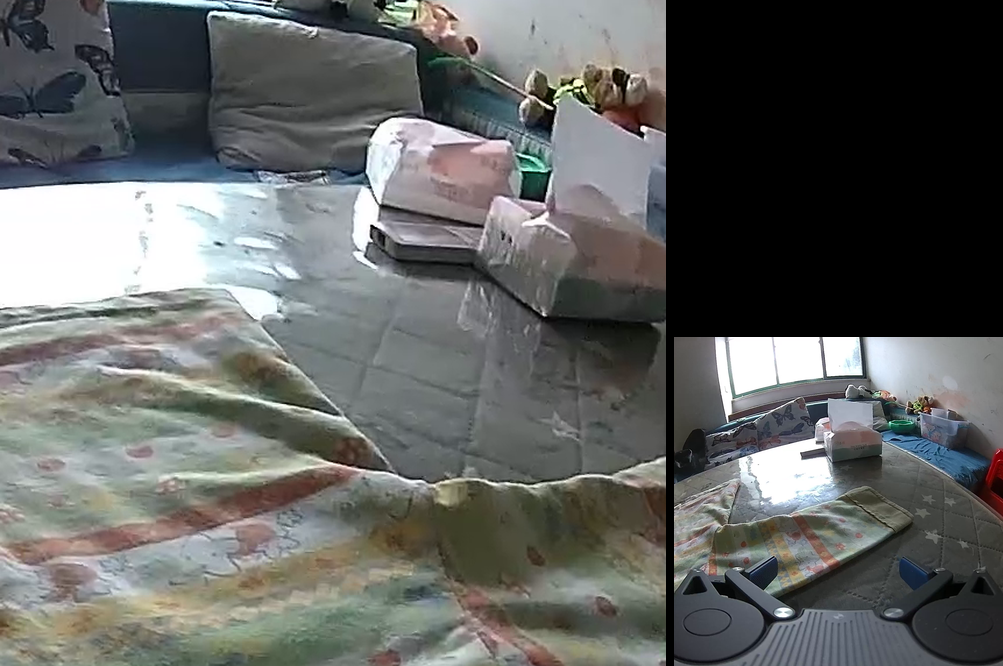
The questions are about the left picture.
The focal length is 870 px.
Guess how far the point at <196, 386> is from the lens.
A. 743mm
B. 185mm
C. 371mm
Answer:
C.
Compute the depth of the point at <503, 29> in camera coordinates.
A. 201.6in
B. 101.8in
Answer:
B.
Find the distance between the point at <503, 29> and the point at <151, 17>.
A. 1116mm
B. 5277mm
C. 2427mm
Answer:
A.
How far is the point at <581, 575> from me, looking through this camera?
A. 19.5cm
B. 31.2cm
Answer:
B.
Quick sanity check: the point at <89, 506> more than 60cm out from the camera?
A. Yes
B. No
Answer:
B.
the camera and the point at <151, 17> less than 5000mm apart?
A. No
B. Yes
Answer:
B.
